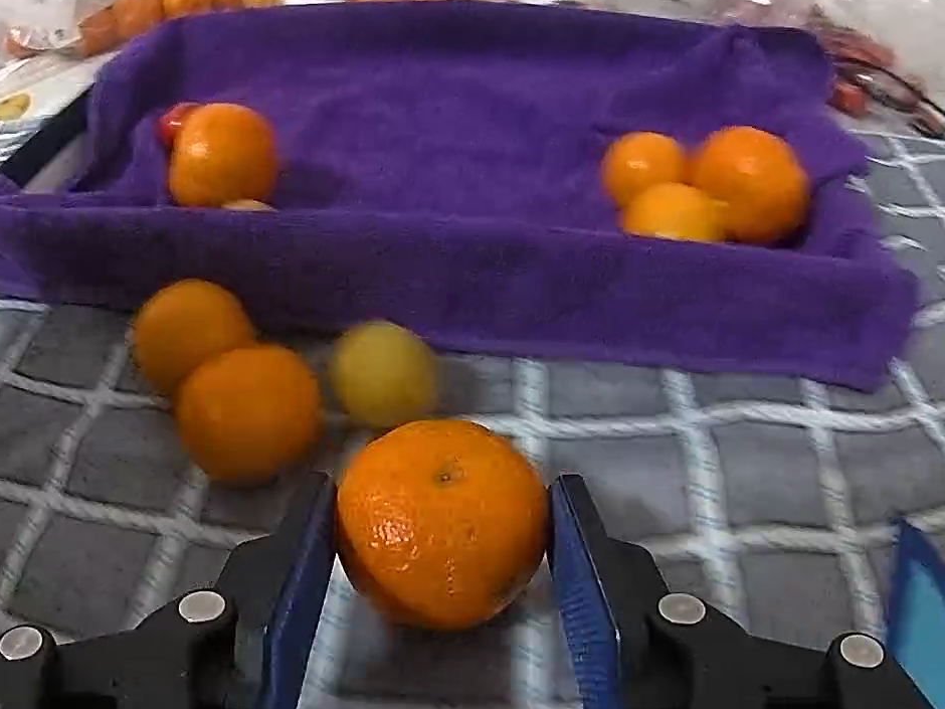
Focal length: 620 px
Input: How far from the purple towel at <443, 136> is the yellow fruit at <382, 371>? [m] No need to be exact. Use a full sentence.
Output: In the real scene, the yellow fruit at <382, 371> and the purple towel at <443, 136> are separated by 0.14 m, point to point.
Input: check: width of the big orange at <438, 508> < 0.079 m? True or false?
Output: true
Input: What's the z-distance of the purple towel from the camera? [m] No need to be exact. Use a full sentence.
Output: The camera sees the purple towel at a depth of 0.25 m.
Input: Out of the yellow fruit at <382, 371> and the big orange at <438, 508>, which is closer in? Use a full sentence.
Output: Comparing the yellow fruit at <382, 371> and the big orange at <438, 508>, the smaller distance from the camera belongs to the big orange.
